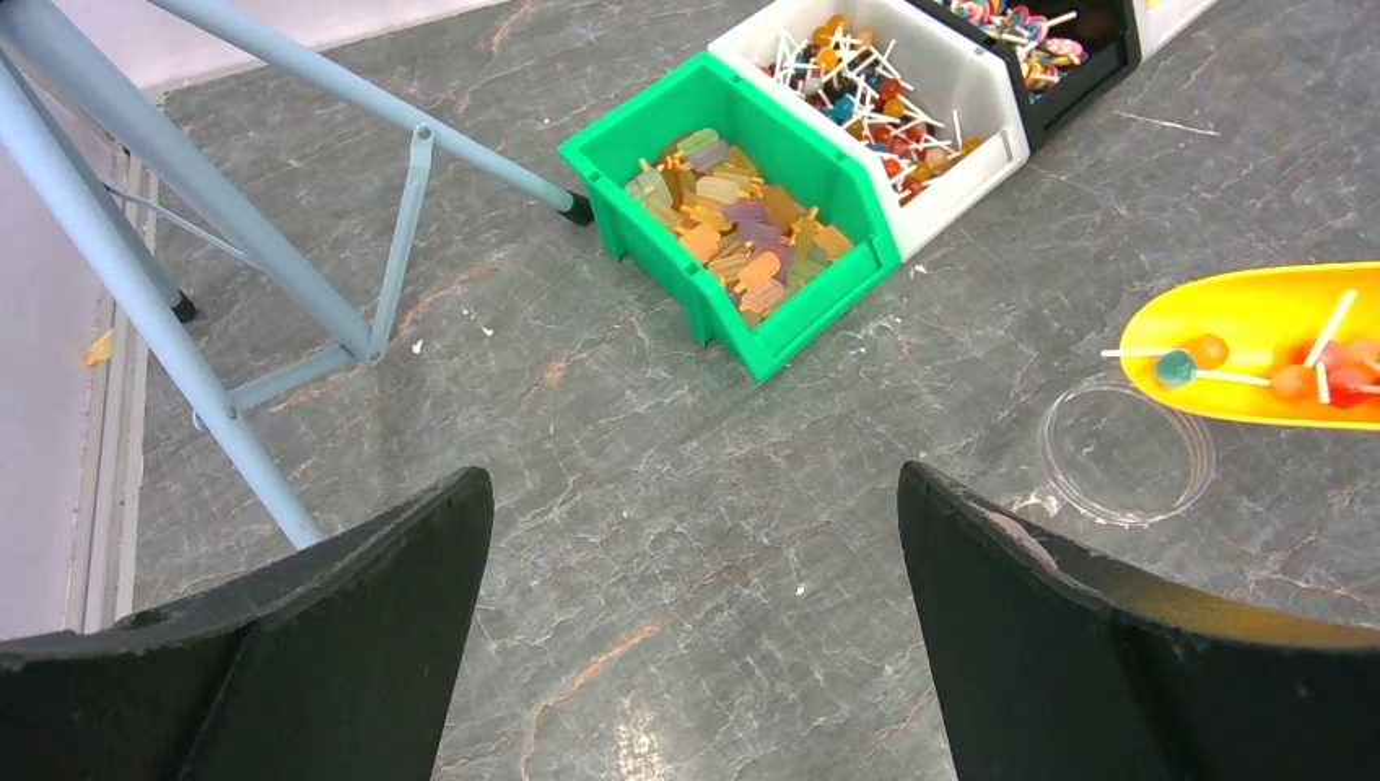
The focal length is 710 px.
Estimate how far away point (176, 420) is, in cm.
45.3
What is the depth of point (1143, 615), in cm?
7.0
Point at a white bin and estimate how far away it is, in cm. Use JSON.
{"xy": [956, 72], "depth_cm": 44.5}
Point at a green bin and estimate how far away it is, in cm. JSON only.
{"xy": [702, 96], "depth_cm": 45.6}
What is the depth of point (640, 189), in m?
0.461
